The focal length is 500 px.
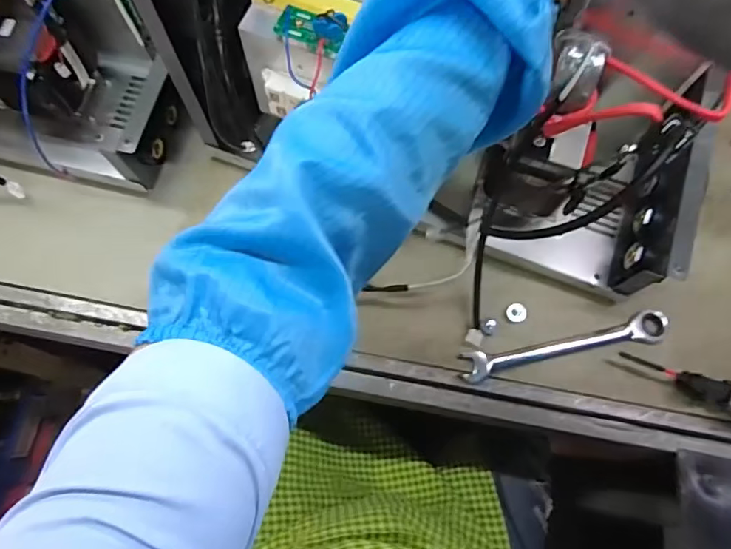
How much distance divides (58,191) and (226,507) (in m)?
0.567

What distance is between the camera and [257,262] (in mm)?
234

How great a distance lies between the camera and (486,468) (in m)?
0.665

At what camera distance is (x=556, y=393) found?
52.0 centimetres

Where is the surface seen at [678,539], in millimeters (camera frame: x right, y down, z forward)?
(302, 256, 487)

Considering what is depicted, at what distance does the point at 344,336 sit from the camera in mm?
244

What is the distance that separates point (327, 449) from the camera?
664mm

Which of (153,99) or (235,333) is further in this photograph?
(153,99)

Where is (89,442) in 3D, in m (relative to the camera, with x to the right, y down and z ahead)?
(-0.105, 0.064, 0.192)

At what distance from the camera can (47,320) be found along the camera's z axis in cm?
54.9

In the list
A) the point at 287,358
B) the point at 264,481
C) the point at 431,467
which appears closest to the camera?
the point at 264,481

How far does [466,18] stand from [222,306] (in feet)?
0.641

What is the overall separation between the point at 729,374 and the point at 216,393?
0.568 m

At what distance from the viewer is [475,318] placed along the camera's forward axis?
535mm

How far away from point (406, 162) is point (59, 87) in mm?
497

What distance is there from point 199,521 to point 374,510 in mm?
385

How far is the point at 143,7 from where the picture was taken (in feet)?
1.273

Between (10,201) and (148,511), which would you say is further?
(10,201)

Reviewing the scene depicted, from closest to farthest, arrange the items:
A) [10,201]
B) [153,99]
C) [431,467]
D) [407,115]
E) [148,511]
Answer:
1. [148,511]
2. [407,115]
3. [153,99]
4. [10,201]
5. [431,467]

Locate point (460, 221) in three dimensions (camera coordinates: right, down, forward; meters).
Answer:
(0.107, -0.060, 0.570)

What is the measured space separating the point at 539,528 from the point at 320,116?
1.996 feet

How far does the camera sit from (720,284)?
0.549 m

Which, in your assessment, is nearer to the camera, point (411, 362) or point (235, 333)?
point (235, 333)
